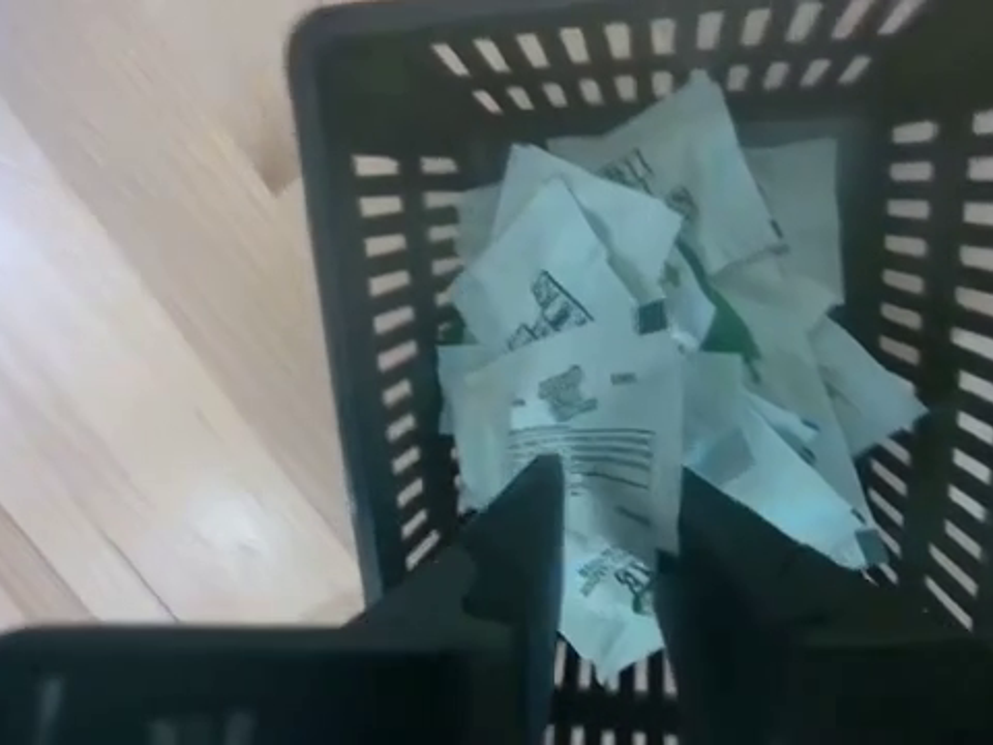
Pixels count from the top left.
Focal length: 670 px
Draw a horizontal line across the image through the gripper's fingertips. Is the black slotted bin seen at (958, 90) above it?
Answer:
Yes.
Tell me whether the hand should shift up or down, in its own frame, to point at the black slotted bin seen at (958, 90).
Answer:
Up.
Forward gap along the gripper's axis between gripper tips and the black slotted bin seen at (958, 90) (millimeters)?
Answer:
22 mm.
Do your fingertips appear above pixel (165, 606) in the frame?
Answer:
Yes.
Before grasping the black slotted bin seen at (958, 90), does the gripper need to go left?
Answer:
No.
